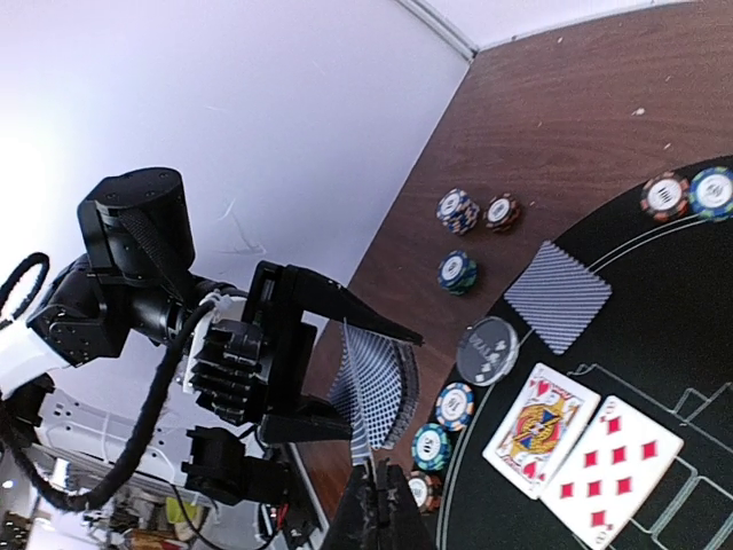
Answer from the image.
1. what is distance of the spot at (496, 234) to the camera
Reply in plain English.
Around 14.9 inches.
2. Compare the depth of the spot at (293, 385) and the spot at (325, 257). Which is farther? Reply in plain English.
That's the spot at (325, 257).
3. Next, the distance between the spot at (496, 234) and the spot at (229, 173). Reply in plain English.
It comes to 15.8 inches.
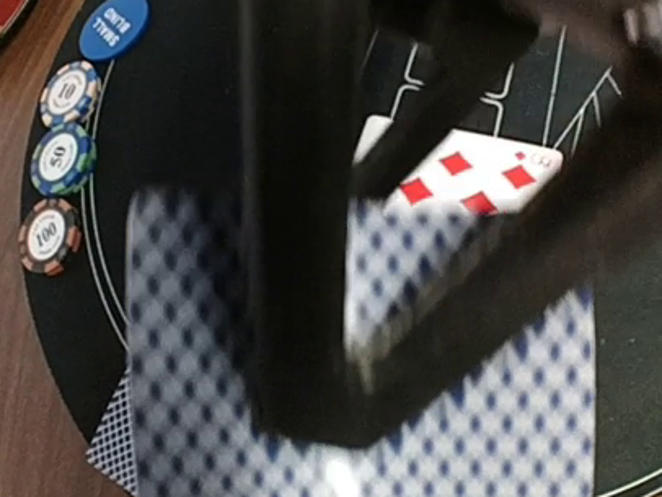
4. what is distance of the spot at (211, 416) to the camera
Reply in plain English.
Around 2.6 inches.
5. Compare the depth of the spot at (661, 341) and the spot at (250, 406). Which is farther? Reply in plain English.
That's the spot at (661, 341).
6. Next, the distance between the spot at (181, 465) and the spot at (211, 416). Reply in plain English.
It comes to 0.3 inches.
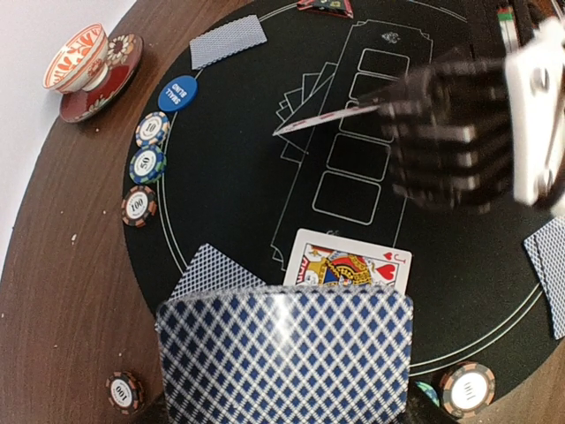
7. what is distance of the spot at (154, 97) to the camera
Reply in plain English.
Around 11.6 inches.
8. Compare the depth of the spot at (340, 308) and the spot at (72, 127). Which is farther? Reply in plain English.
That's the spot at (72, 127).
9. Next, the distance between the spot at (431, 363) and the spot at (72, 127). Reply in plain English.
It comes to 19.3 inches.
